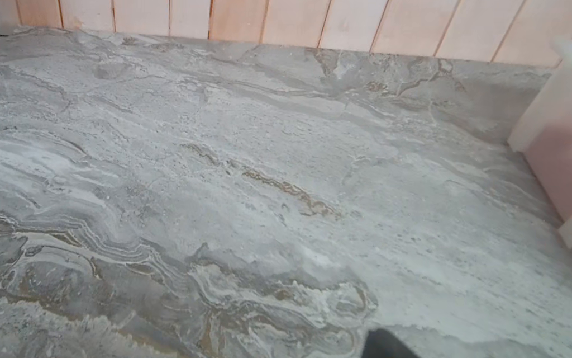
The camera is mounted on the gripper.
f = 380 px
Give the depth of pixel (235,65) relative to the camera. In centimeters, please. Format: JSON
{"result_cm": 39.1}

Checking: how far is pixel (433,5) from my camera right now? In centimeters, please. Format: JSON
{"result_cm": 48.5}

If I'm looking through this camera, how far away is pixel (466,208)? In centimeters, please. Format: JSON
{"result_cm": 31.2}

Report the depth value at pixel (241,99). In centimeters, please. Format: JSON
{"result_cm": 35.0}

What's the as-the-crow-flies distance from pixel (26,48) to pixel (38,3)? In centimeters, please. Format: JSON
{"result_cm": 9.3}

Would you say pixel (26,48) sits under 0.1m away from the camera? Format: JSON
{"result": false}

